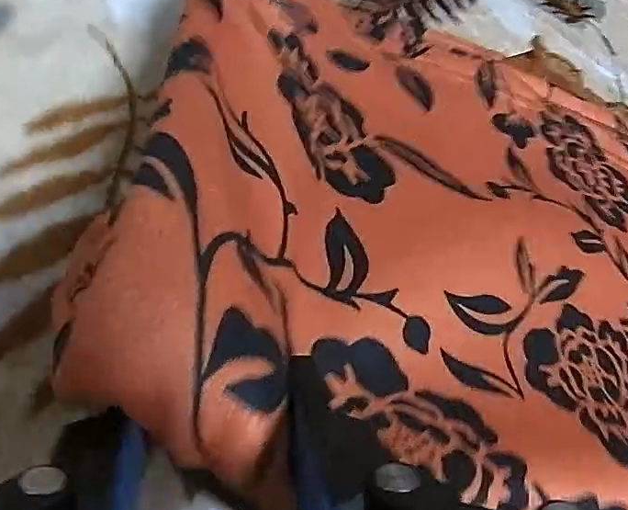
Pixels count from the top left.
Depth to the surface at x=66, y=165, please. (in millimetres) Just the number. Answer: 179
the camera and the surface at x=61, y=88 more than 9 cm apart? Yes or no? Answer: Yes
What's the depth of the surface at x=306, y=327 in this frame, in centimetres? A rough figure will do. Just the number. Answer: 16
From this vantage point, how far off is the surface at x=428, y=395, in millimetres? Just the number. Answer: 158
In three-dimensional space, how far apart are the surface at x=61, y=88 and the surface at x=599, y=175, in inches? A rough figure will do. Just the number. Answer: 11
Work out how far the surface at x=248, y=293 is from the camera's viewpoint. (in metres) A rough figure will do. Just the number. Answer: 0.11
